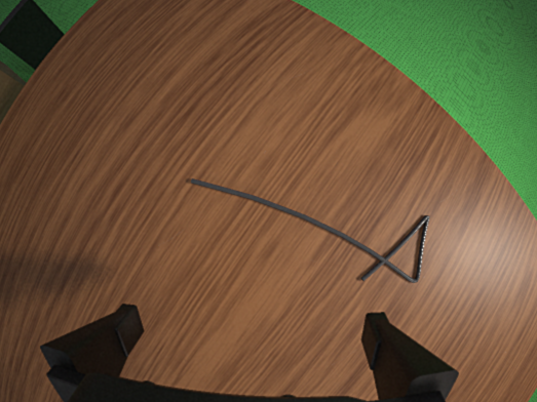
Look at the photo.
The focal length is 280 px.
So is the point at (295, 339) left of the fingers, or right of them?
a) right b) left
a) right
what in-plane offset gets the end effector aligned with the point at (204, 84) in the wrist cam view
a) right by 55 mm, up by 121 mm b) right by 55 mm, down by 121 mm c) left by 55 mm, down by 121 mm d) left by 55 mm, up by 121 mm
d) left by 55 mm, up by 121 mm
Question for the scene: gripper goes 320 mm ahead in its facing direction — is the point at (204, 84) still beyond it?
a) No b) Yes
a) No
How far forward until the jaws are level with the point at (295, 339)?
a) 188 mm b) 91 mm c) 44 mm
b) 91 mm
